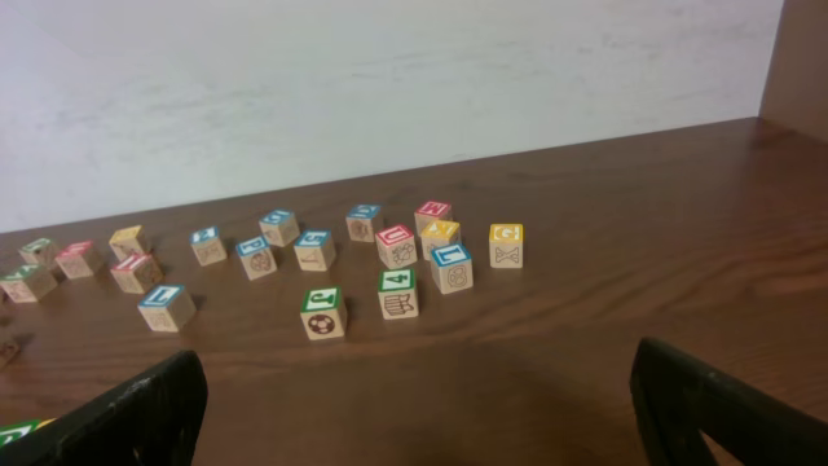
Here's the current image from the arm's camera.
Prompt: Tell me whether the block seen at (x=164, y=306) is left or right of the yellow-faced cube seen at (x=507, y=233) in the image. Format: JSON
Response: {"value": "left"}

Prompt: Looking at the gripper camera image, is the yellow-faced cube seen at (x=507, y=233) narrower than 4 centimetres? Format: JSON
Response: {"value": true}

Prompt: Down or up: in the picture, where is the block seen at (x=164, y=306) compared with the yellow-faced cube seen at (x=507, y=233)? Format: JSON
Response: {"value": "down"}

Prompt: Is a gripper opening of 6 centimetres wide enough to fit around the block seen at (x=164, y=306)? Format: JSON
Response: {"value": true}

